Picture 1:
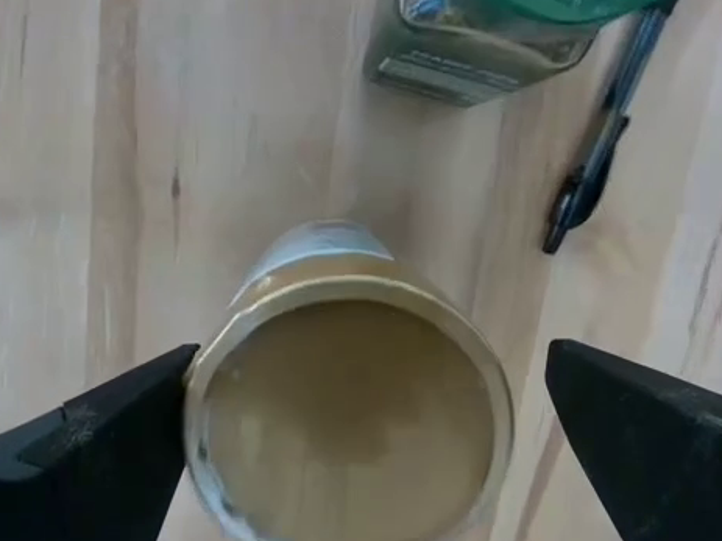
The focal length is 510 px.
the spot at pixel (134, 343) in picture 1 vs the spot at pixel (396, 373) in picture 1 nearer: the spot at pixel (396, 373) in picture 1
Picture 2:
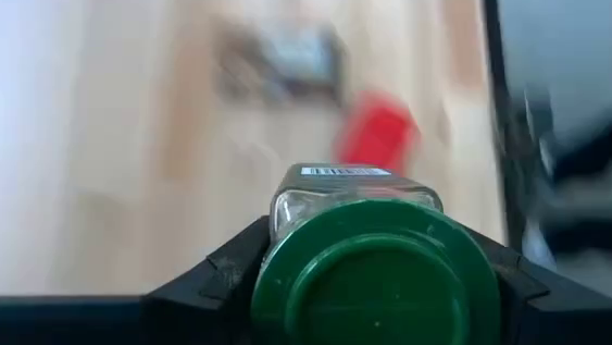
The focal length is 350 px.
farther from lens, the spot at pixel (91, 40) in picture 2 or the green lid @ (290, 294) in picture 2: the spot at pixel (91, 40) in picture 2
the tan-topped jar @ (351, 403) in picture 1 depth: 9.0 cm
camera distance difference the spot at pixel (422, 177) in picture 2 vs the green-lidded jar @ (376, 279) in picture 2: 28.6 cm
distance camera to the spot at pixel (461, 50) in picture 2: 38.1 cm
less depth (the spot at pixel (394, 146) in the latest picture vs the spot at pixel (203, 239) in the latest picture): the spot at pixel (394, 146) in the latest picture
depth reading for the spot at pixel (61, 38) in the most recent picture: 34.1 cm
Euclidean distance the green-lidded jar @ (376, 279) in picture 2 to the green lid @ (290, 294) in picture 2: 1.6 cm
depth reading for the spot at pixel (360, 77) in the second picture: 36.3 cm
